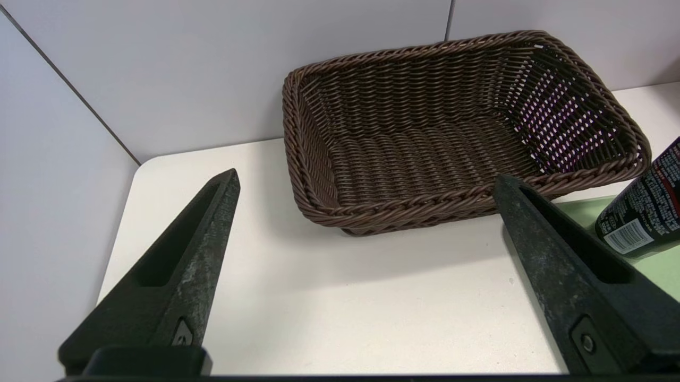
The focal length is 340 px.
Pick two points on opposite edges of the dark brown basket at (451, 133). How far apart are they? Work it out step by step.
Actual span ≈ 29.9 cm
Edge pixels: (286, 155), (622, 106)
Span in pixels = √((622 - 286)² + (155 - 106)²) = 340 px
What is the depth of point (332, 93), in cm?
38.4
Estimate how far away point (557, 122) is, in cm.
35.6
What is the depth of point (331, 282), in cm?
33.7
